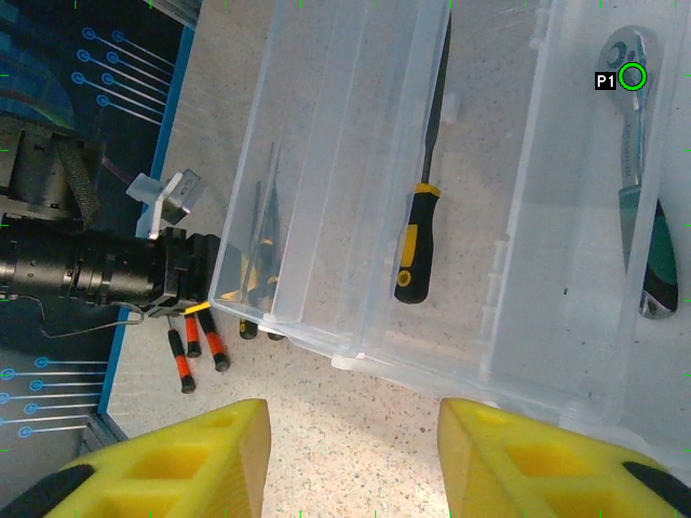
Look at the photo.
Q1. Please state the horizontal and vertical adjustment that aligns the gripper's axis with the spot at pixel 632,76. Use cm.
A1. right 14.6 cm, up 6.3 cm

